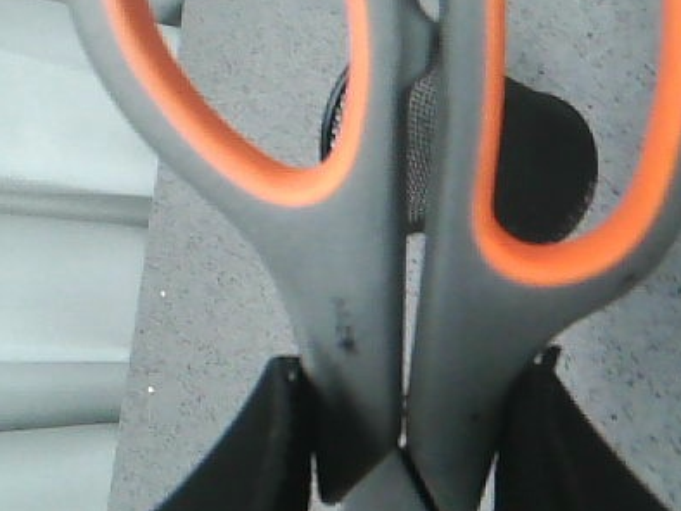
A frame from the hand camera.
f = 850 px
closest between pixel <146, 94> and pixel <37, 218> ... pixel <146, 94>
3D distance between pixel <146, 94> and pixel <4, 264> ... 18.8 inches
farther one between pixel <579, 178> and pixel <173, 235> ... pixel <173, 235>
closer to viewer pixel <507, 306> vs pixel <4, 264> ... pixel <507, 306>
